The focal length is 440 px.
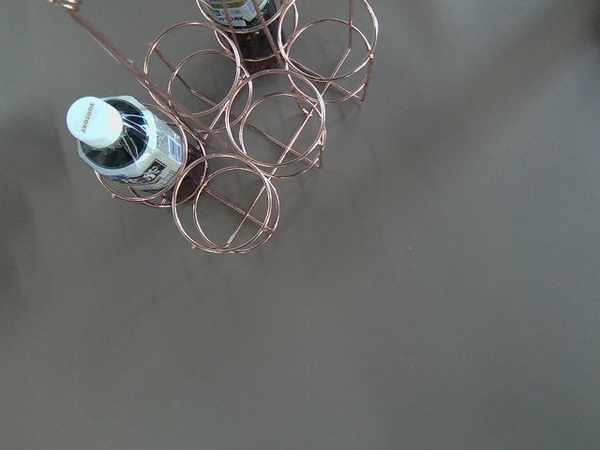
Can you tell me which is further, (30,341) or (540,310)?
(30,341)

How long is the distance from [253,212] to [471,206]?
23.7 centimetres

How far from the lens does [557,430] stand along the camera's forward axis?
45.1 cm

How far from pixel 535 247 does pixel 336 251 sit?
0.212 m

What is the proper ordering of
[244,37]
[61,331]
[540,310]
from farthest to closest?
[61,331] > [540,310] > [244,37]

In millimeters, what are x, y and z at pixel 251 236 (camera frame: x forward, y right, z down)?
(484, -54, 10)

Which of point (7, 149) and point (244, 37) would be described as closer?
point (244, 37)

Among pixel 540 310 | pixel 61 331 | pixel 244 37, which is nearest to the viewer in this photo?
pixel 244 37

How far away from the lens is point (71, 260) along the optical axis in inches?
19.49

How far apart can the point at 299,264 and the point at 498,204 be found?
0.733 feet

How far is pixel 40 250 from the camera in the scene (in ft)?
1.634

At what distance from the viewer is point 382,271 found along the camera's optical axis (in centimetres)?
47.2

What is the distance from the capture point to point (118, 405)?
1.579 feet

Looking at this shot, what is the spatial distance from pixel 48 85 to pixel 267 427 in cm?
46.4

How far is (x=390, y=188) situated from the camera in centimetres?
47.7

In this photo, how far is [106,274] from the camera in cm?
49.2

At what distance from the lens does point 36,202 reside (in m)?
0.502

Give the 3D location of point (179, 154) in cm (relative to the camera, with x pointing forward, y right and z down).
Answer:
(36.8, -10.2, -6.2)

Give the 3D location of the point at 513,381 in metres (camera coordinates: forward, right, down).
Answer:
(0.457, 0.223, 0.161)

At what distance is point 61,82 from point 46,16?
0.276 ft

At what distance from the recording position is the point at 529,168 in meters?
0.469

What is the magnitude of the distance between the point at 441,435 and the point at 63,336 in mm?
427
